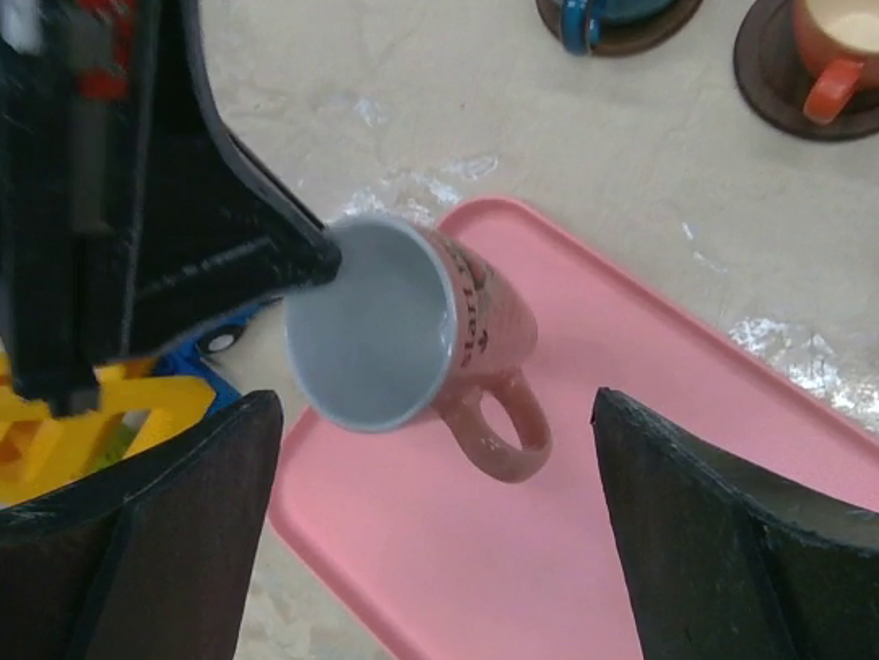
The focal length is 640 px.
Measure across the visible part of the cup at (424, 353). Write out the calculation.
Real size ~ 6.1 cm
Endpoints: (400, 426), (461, 244)
Size in pixels = sqrt((461 - 400)**2 + (426 - 244)**2) = 192 px
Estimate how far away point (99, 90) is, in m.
0.105
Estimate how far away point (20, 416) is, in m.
0.278
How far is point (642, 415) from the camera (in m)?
0.122
